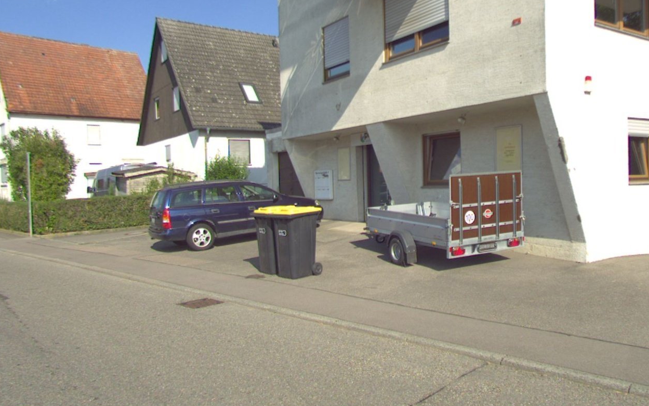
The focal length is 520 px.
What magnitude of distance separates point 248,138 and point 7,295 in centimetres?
1772

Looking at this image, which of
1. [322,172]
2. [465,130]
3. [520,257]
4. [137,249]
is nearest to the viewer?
[520,257]

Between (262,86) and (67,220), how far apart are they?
12478mm

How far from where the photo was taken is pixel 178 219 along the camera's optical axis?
456 inches

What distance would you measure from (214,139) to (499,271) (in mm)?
18655

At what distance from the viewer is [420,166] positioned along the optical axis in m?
11.5

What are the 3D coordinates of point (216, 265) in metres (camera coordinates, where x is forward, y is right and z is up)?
(9.94, -1.99, -1.14)

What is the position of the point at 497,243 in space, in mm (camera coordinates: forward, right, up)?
(8145, 2784, -622)

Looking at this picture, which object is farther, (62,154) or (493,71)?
(62,154)

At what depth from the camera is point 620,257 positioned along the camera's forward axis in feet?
28.0

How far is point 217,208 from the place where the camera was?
1206 centimetres

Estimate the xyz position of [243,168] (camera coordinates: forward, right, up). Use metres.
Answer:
(23.36, -3.56, 1.50)

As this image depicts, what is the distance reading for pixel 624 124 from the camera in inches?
337

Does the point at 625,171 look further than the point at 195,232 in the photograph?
No

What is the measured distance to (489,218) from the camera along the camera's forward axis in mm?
8050

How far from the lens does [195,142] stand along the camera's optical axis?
80.4 ft

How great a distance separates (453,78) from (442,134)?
2.00 m

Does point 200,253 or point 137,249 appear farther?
point 137,249

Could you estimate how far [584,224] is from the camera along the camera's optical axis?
8.04m

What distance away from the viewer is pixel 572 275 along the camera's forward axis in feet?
24.6

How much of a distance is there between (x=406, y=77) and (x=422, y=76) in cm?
47

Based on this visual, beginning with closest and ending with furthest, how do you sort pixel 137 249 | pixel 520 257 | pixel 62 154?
pixel 520 257 < pixel 137 249 < pixel 62 154

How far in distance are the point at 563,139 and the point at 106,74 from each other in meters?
41.7
